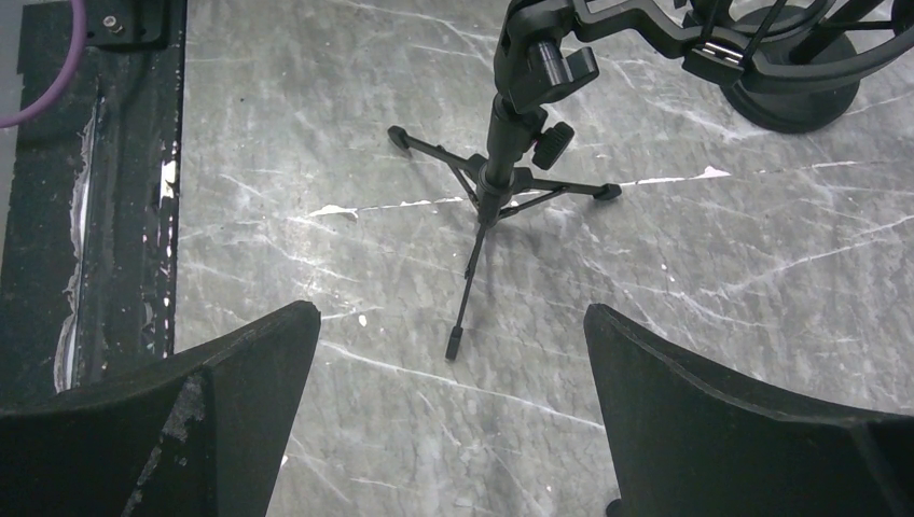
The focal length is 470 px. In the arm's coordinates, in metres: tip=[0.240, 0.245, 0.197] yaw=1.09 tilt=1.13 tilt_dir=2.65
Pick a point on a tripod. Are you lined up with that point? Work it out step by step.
Tripod: at (499, 180)
Spot straight below the gripper: (450, 351)
Error right in the image ≈ 0.027 m
Error up in the image ≈ 0.087 m
Image right, in the arm's axes = (cos(yaw), sin(yaw)) = (cos(1.09), sin(1.09)) = (0.462, 0.887)
Image up, in the arm's axes = (-sin(yaw), cos(yaw)) = (-0.887, 0.462)
Move = error right · image right + error up · image up = 0.027 · (0.462, 0.887) + 0.087 · (-0.887, 0.462) = (-0.065, 0.064) m
Target = tip + move = (0.240, 0.245) + (-0.065, 0.064) = (0.175, 0.309) m
Distance to move = √((-0.065)² + 0.064²) = 0.091 m
Lined up (within 0.02 m)? 0.091 ≥ 0.02, so no
